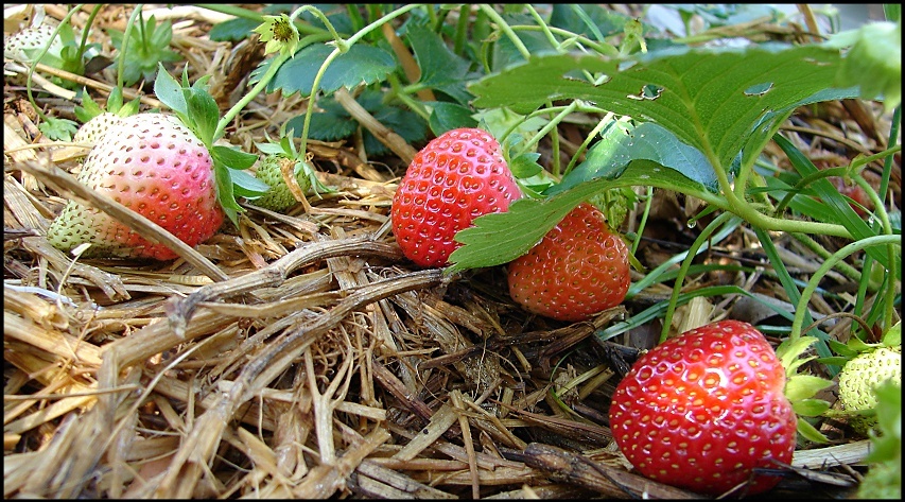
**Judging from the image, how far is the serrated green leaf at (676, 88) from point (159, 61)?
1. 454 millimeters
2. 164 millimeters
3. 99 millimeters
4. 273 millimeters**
2. 164 millimeters

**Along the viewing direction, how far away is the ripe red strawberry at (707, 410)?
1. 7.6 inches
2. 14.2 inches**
1. 7.6 inches

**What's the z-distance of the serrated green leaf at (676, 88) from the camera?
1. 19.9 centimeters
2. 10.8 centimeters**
1. 19.9 centimeters

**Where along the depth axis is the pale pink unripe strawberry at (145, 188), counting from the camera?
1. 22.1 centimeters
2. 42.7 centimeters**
1. 22.1 centimeters

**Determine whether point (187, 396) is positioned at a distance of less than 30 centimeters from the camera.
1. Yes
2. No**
1. Yes

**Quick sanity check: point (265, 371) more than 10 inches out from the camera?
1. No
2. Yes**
1. No

